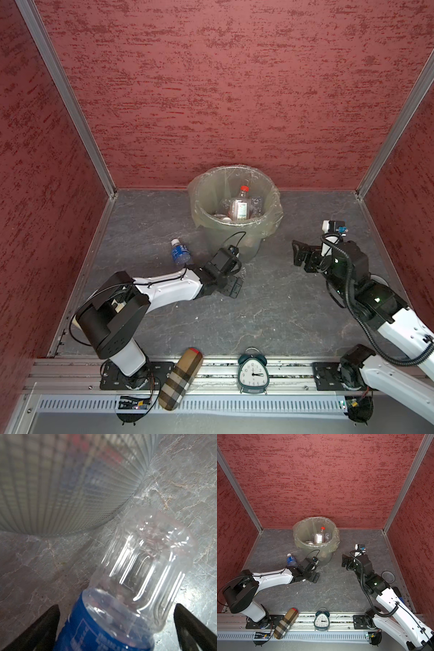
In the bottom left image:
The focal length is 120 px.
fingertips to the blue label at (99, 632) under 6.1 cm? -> yep
